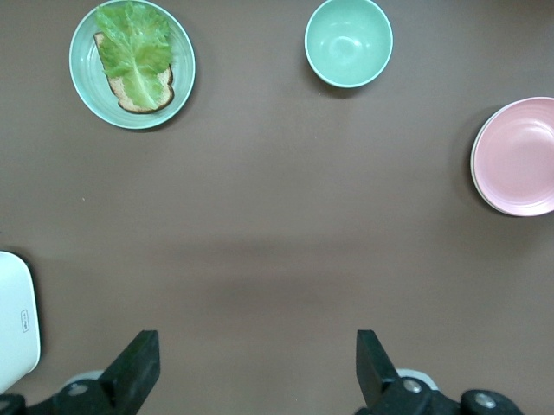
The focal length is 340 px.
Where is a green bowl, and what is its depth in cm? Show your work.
Pixel: (349, 32)
Edge pixels: (305, 44), (392, 44)
Apparent size = 392 − 305 = 87 px
Actual size ≈ 13.6 cm
Distance = focal length × actual size / apparent size = 340 × 13.6 / 87 = 53.1 cm
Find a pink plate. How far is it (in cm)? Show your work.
Pixel: (512, 157)
Edge pixels: (512, 103), (512, 214)
Apparent size = 214 − 103 = 111 px
Actual size ≈ 18.9 cm
Distance = focal length × actual size / apparent size = 340 × 18.9 / 111 = 57.9 cm
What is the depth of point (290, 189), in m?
0.59
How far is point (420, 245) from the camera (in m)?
0.61
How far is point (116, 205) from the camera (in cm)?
58.7
